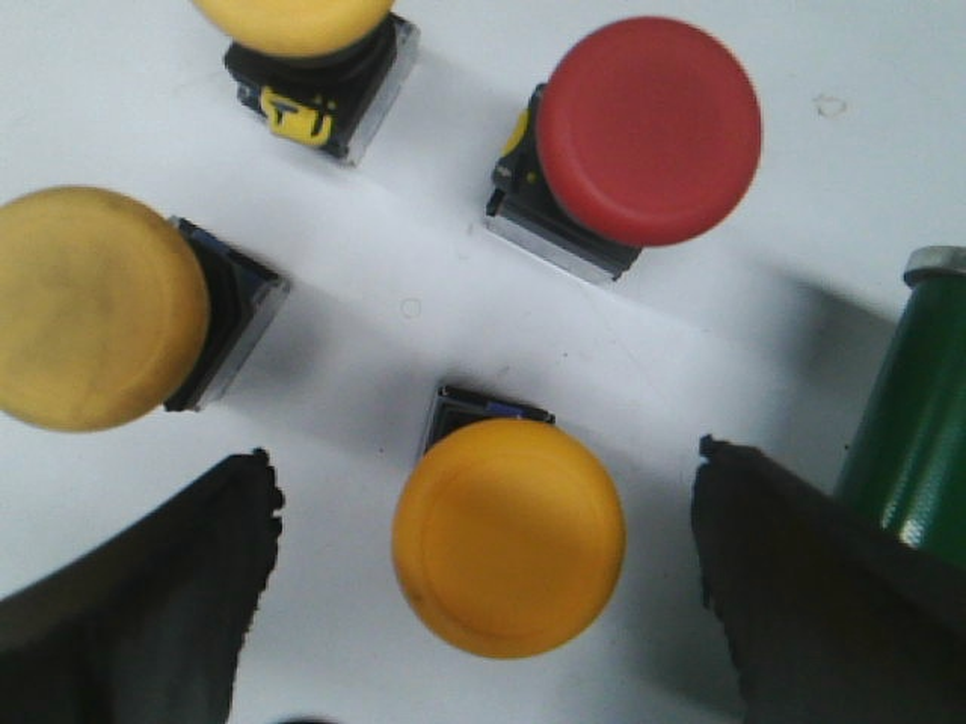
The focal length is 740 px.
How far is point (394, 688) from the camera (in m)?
0.195
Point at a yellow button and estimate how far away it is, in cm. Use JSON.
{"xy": [101, 282], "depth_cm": 11.5}
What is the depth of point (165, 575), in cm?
7.9
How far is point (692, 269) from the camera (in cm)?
20.5
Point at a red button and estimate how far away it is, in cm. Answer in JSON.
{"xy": [649, 119], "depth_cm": 12.5}
